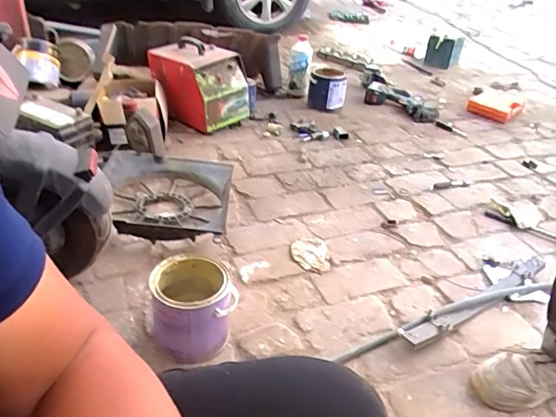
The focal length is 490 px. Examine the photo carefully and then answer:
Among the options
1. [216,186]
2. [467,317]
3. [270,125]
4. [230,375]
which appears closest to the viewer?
[230,375]

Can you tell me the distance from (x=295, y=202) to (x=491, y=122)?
118.9 centimetres

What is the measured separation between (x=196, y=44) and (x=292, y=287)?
103.2cm

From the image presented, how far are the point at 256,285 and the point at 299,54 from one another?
4.094 feet

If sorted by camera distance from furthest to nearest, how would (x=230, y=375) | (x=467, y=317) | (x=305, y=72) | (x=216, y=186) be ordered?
(x=305, y=72) > (x=216, y=186) > (x=467, y=317) > (x=230, y=375)

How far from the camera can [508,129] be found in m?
2.124

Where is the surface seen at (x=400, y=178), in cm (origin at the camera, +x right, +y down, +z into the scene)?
(42.9, -10.7, 170.5)

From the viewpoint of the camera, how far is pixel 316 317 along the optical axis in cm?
111.9

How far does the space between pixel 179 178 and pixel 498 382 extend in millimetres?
1011

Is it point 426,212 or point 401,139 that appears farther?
point 401,139

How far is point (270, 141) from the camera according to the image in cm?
180.7

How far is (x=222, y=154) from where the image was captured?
1.692 m

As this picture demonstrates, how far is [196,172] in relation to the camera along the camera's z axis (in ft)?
4.937

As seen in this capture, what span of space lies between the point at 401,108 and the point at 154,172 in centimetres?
119.8

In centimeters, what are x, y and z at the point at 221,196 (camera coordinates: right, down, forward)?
(-16.7, -3.7, 144.1)

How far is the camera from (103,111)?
5.129 ft

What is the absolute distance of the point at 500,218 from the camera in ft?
5.074

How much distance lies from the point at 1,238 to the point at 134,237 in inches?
38.66

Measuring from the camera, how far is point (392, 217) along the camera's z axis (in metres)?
1.489

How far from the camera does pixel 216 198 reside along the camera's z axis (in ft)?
4.747

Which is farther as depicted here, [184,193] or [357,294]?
[184,193]

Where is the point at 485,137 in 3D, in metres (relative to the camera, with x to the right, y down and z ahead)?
(0.880, -0.301, 2.065)
